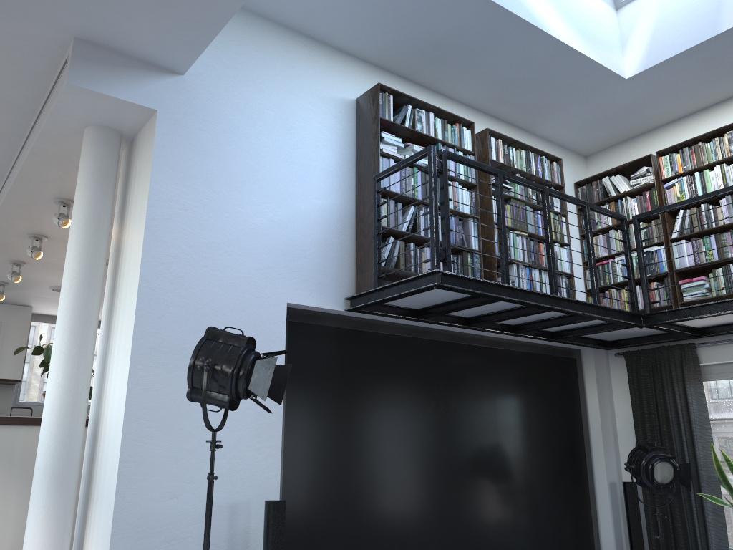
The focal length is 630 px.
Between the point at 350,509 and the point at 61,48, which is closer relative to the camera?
the point at 61,48

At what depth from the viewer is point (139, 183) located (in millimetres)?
4007

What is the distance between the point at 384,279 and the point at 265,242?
975mm

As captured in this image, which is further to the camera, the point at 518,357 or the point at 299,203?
the point at 518,357

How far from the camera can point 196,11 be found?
11.6 feet

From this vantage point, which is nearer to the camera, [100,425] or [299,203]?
[100,425]

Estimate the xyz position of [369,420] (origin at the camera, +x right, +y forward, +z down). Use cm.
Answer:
(2, 451, 121)

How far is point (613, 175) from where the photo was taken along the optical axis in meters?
6.41

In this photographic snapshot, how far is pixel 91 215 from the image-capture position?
3982mm

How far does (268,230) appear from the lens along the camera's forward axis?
4.24m

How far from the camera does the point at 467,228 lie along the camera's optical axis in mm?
5086

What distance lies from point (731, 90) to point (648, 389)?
9.09ft

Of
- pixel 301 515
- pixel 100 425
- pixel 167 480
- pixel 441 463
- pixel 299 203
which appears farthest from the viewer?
pixel 441 463

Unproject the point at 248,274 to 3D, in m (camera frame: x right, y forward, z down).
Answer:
(-0.76, 4.08, 0.16)

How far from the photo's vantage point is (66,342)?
3.73 meters

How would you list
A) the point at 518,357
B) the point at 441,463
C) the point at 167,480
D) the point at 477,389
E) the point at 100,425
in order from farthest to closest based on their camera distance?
the point at 518,357 > the point at 477,389 > the point at 441,463 > the point at 100,425 > the point at 167,480

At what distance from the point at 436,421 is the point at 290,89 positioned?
8.97ft

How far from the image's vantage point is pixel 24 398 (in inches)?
379

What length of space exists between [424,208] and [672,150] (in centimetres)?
269

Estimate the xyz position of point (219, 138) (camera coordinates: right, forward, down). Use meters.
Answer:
(-0.97, 4.19, -0.73)

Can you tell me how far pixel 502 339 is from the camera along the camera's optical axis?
556 cm

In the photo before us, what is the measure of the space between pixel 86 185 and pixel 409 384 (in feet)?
8.72

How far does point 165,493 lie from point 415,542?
6.33ft
